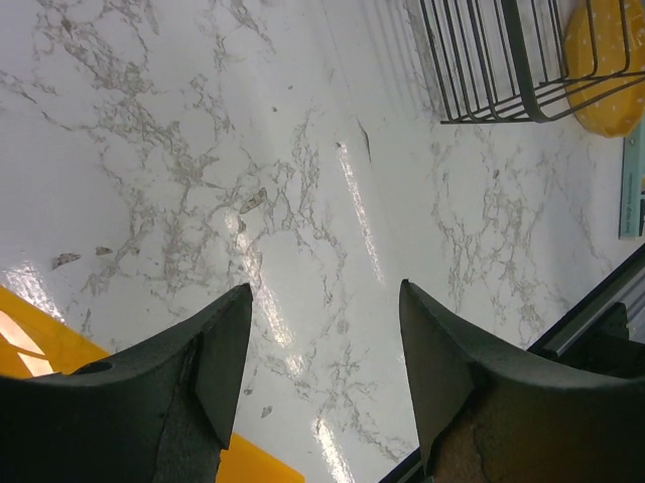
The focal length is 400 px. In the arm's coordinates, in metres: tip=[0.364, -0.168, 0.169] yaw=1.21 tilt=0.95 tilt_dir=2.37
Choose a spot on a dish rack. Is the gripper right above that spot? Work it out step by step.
Dish rack: pixel (498, 60)
Where the gripper would land: (220, 262)
Gap right in the image: about 0.301 m
Gap up in the image: about 0.207 m
Image right, in the arm's axes = (cos(yaw), sin(yaw)) = (cos(1.21), sin(1.21)) = (0.353, 0.936)
Image up, in the arm's axes = (-sin(yaw), cos(yaw)) = (-0.936, 0.353)
Move = gap right * image right + gap up * image up = 0.301 * (0.353, 0.936) + 0.207 * (-0.936, 0.353) = (-0.087, 0.355) m
Target = tip + move = (0.364, -0.168) + (-0.087, 0.355) = (0.277, 0.187) m
Length of the move = sqrt((-0.087)^2 + 0.355^2) = 0.366 m
Lined up (within 0.02 m)? 0.366 >= 0.02, so no
